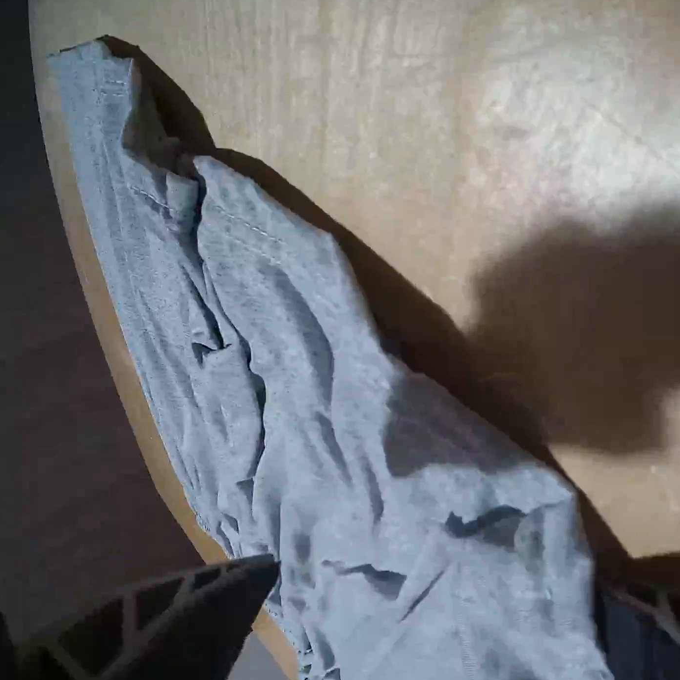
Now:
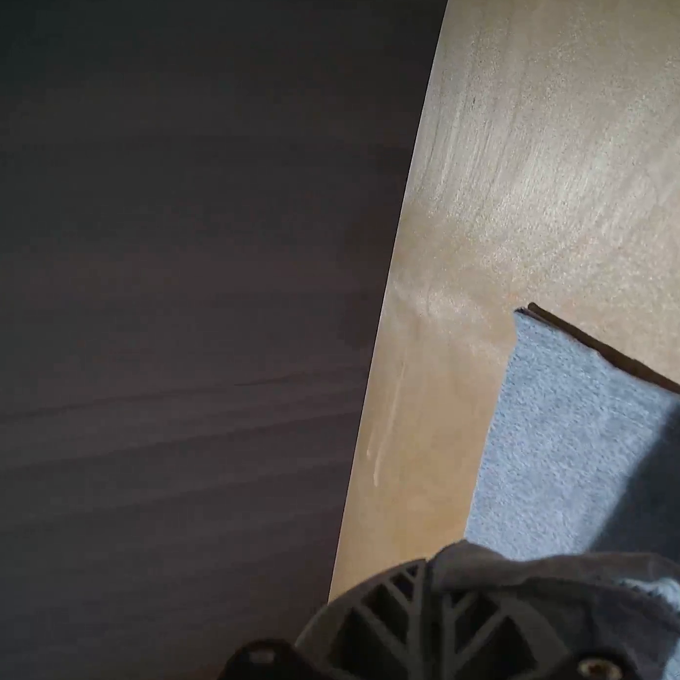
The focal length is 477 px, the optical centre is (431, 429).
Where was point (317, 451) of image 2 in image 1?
hidden
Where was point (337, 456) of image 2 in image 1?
hidden
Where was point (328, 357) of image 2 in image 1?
hidden
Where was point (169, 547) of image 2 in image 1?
[31, 479]
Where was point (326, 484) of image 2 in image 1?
hidden
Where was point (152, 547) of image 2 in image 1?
[14, 481]
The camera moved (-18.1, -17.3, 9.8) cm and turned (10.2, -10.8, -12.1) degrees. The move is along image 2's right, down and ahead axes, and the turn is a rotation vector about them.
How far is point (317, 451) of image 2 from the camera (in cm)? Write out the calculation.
Match in image 1: hidden, so can't triangulate
Depth ≈ 126.0 cm
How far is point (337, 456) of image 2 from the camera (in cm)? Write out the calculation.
Match in image 1: hidden, so can't triangulate
Depth ≈ 131.1 cm
